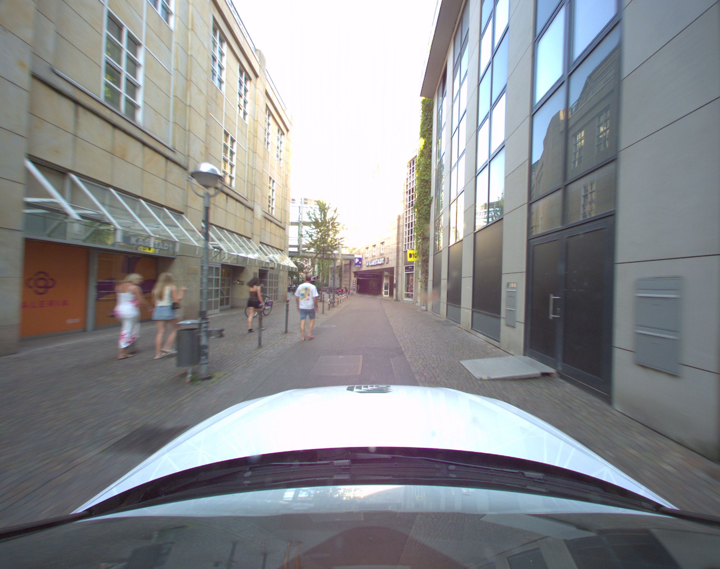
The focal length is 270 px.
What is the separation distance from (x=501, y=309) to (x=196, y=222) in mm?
10733

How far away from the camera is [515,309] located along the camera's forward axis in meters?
5.67

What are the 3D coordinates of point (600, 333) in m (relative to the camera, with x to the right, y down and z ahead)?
(3.07, 0.65, 3.51)

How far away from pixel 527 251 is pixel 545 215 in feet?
2.62

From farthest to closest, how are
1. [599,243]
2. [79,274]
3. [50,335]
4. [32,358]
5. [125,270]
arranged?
[125,270]
[79,274]
[50,335]
[32,358]
[599,243]

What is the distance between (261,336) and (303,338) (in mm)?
1293

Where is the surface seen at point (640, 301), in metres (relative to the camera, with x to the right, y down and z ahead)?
(3.04, 0.20, 2.97)

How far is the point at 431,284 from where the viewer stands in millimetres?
14549

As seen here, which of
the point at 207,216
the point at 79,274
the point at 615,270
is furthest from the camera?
the point at 79,274

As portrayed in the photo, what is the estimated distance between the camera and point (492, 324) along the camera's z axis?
688cm

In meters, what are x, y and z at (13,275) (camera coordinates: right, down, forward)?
(-6.67, -0.14, 5.11)

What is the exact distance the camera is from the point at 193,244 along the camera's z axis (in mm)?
8652

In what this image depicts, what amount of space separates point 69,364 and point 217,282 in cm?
790

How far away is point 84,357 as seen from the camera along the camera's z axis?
17.5 ft

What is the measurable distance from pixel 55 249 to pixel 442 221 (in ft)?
42.0

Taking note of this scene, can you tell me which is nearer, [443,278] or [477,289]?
[477,289]

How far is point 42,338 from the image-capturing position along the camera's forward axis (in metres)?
6.39

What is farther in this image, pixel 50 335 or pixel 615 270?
pixel 50 335

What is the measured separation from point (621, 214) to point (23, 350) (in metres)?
10.3

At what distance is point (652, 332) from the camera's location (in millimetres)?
2827

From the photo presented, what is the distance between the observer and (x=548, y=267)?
4.68 meters

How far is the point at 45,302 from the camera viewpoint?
256 inches

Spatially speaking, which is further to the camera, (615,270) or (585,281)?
(585,281)
